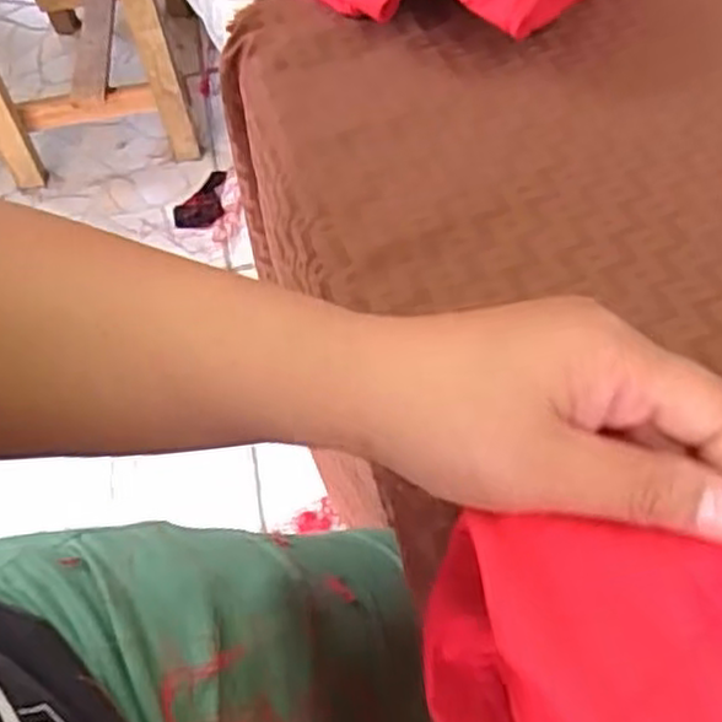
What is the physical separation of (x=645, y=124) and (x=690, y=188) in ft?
0.138

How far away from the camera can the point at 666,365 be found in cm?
23.7

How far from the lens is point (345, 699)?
1.437 feet

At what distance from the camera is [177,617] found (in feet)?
1.391

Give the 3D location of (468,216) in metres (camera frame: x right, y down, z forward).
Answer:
(0.049, -0.067, 0.390)

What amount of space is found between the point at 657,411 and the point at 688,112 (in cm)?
23.6

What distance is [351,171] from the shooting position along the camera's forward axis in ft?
1.339

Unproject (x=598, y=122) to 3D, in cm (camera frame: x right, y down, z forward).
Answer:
(11.7, -11.8, 41.2)

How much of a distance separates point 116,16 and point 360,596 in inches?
49.41

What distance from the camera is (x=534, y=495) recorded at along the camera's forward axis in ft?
0.792

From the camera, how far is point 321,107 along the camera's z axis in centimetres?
43.2

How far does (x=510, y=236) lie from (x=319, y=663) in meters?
0.222

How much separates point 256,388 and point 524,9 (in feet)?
0.887

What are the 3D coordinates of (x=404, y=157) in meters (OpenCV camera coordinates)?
(0.021, -0.100, 0.413)

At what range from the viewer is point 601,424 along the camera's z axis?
0.241 m

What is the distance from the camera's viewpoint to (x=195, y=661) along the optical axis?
0.415 m

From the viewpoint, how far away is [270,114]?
1.415ft
